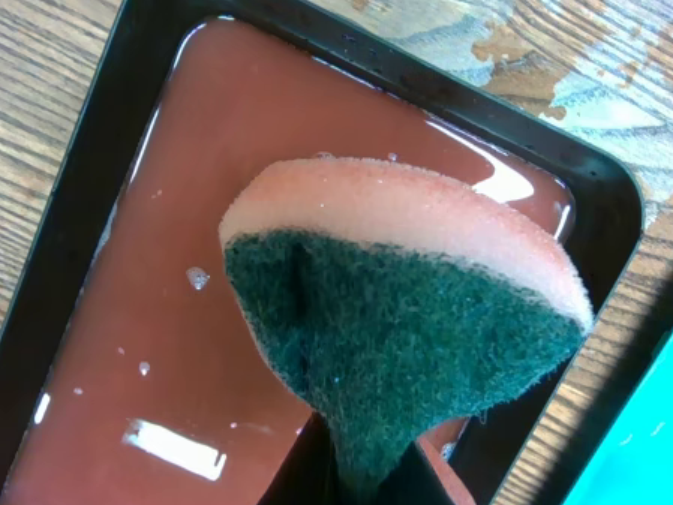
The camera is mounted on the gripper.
1. Report the point-to-point distance between the sponge at (414, 337) and the spot at pixel (579, 105). Answer in centimetres. A rough figure will do. Just the number.
18
2. Distance from the spot at pixel (475, 20) to the spot at pixel (48, 268) (centimetres)? A rough figure will do. Just the number.
19
3. Find the distance between the sponge at (414, 337) and the camera. Answer in centimetres. A rough figure will do. Just the number.
6
4. What's the depth of the spot at pixel (71, 120) in this frame (centimetres)? A rough figure will do. Just the number.
20
5. How far away from the viewer does the spot at pixel (475, 20) sit (centimetres)? A rough figure will do. Just the number.
20
6. How far would I have to move to get from the spot at pixel (633, 298) to the spot at pixel (44, 469) in a straight line (centimetres)? A rough figure will do. Just the number.
27
